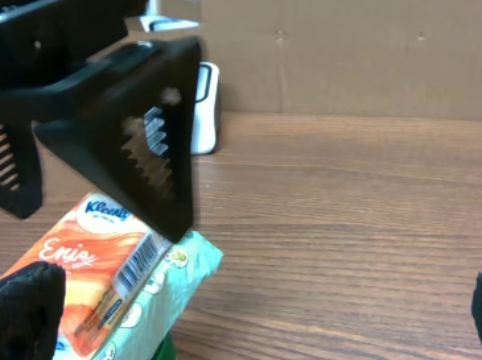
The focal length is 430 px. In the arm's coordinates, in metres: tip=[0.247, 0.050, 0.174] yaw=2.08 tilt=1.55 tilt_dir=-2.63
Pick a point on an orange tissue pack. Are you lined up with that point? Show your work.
Orange tissue pack: at (99, 243)
Going straight down, the gripper lands: below the image
Offset right in the image ≈ -0.083 m
Offset up in the image ≈ 0.084 m
Image right, in the arm's axes = (cos(yaw), sin(yaw)) = (cos(2.08), sin(2.08)) = (-0.487, 0.873)
Image up, in the arm's axes = (-sin(yaw), cos(yaw)) = (-0.873, -0.487)
Move = offset right × image right + offset up × image up = -0.083 × (-0.487, 0.873) + 0.084 × (-0.873, -0.487) = (-0.033, -0.113) m
Target = tip + move = (0.247, 0.050) + (-0.033, -0.113) = (0.214, -0.063) m
Distance to move = √((-0.033)² + (-0.113)²) = 0.118 m
Lined up (within 0.02 m)? 0.118 ≥ 0.02, so no
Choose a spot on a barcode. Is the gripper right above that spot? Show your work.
Barcode: at (137, 268)
Going straight down, the gripper lands: below the image
Offset right in the image ≈ -0.066 m
Offset up in the image ≈ 0.077 m
Image right, in the arm's axes = (cos(yaw), sin(yaw)) = (cos(2.08), sin(2.08)) = (-0.487, 0.873)
Image up, in the arm's axes = (-sin(yaw), cos(yaw)) = (-0.873, -0.487)
Move = offset right × image right + offset up × image up = -0.066 × (-0.487, 0.873) + 0.077 × (-0.873, -0.487) = (-0.035, -0.095) m
Target = tip + move = (0.247, 0.050) + (-0.035, -0.095) = (0.212, -0.045) m
Distance to move = √((-0.035)² + (-0.095)²) = 0.101 m
Lined up (within 0.02 m)? 0.101 ≥ 0.02, so no
